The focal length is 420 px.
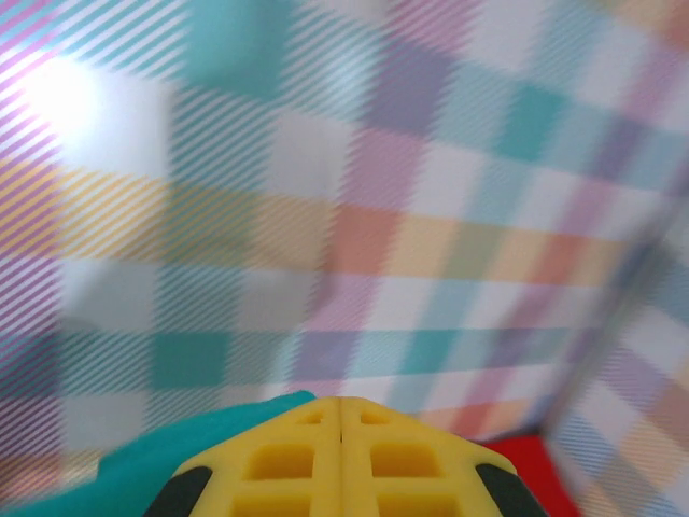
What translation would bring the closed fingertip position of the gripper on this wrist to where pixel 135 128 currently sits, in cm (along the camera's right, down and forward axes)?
(-18.1, -15.1, 27.8)

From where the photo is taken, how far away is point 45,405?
1.510 feet

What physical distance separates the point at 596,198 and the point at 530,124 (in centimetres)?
20.2

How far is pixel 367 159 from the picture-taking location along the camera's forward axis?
18.30 inches

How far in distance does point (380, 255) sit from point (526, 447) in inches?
23.65

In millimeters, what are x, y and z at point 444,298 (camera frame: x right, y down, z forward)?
(152, 56, 610)

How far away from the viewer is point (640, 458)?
74.7cm

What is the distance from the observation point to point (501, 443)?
0.856 m

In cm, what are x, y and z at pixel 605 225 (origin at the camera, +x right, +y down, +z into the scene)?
(42.7, -5.5, 66.9)

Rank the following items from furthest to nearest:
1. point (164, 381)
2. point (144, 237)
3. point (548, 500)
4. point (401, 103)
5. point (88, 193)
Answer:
point (548, 500) > point (164, 381) > point (401, 103) > point (144, 237) > point (88, 193)

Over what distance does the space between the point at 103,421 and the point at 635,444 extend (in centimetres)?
86.7

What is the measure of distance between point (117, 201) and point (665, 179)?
78.6 centimetres

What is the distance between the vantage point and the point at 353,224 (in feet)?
1.630

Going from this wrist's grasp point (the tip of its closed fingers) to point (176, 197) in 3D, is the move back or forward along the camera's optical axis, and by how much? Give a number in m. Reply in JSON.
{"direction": "forward", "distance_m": 0.317}

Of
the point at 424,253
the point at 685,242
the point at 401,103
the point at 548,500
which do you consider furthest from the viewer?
the point at 548,500

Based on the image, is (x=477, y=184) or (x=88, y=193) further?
(x=477, y=184)

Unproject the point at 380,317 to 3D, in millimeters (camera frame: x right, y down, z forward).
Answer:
(58, 79, 581)

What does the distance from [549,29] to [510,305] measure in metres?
0.391

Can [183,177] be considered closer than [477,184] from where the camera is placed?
Yes

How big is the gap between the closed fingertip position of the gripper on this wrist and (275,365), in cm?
47.8

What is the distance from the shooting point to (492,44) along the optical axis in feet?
1.488

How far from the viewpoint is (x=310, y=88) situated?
409 mm

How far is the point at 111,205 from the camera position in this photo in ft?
1.287

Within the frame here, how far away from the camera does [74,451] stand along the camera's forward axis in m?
0.503

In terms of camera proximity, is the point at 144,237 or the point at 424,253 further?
the point at 424,253

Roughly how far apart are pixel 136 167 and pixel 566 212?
0.573 m

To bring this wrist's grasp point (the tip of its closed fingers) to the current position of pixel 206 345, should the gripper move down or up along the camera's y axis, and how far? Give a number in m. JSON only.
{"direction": "down", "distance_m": 0.066}
